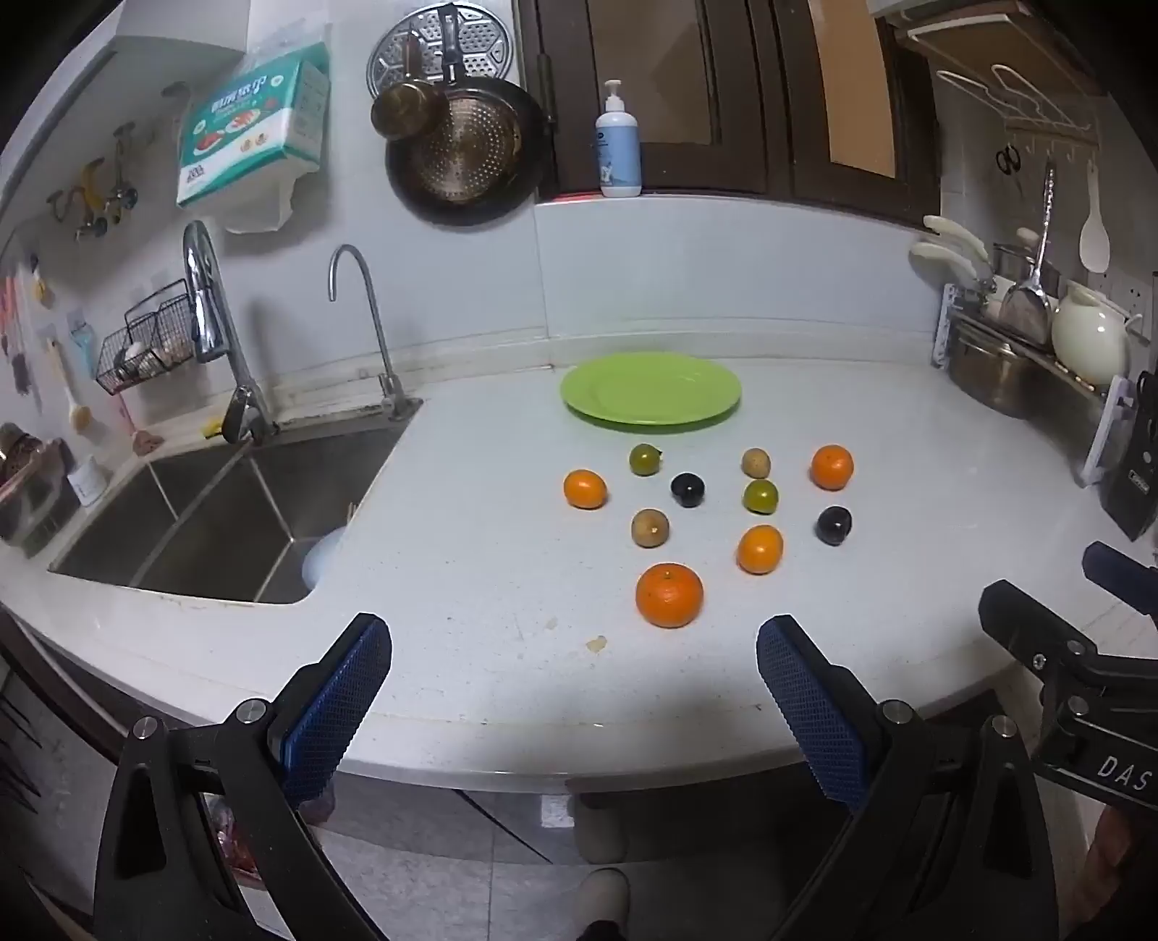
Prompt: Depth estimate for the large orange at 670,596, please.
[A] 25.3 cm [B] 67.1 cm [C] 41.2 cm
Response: A

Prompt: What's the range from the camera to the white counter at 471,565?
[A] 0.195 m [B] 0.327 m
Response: B

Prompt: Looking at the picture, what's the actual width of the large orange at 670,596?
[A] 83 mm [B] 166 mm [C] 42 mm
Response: C

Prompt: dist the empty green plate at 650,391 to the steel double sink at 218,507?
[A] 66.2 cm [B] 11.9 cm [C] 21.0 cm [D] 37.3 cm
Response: A

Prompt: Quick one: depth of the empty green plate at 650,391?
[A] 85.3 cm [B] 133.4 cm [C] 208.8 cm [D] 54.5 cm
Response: D

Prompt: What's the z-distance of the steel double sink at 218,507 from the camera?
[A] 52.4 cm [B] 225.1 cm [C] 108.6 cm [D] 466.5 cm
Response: A

